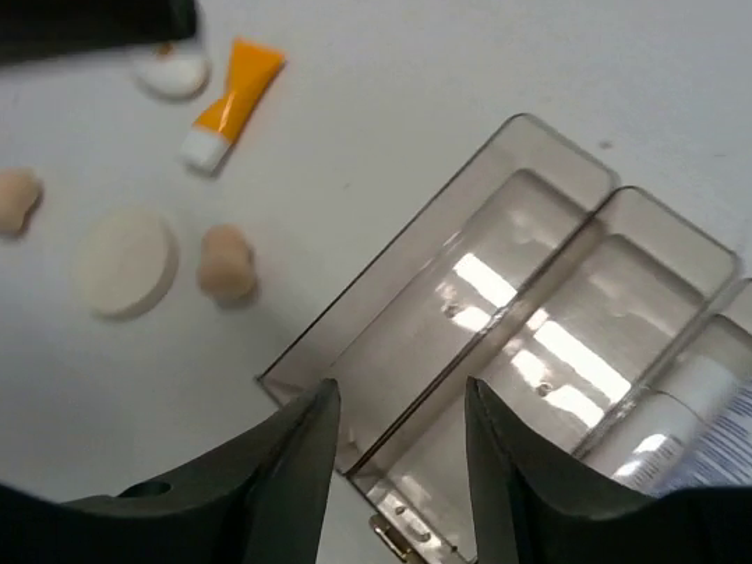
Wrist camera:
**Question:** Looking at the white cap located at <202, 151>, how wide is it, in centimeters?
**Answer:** It's about 3 centimeters across.

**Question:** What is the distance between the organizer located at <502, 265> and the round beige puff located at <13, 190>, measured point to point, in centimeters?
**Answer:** Looks like 40 centimeters.

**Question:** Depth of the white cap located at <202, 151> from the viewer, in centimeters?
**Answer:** The camera is 42 centimeters from the white cap located at <202, 151>.

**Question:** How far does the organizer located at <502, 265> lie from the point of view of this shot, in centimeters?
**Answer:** I'd estimate 37 centimeters.

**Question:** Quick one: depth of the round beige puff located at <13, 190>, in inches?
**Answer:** Close to 17 inches.

